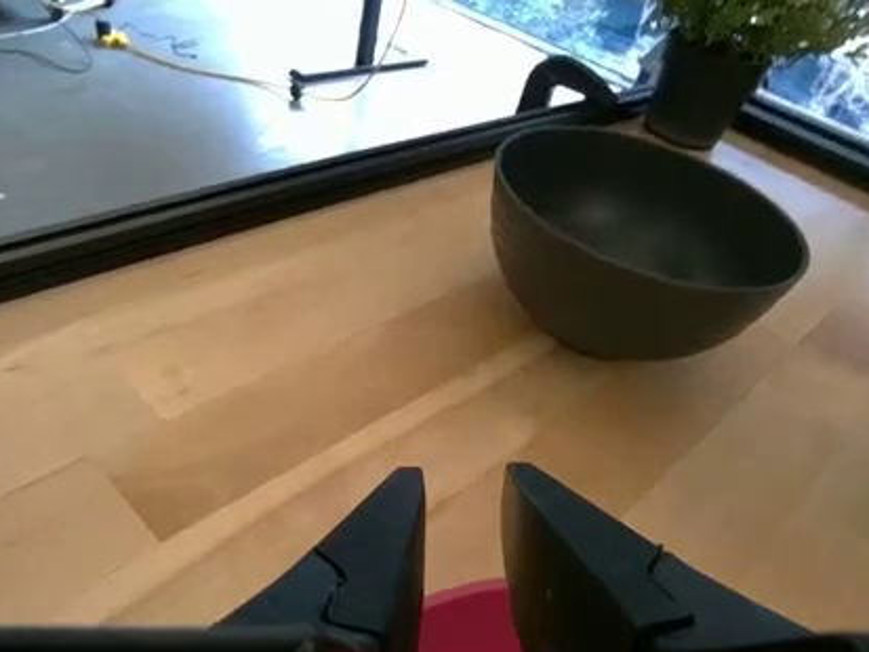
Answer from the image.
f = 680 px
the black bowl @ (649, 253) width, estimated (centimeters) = 15
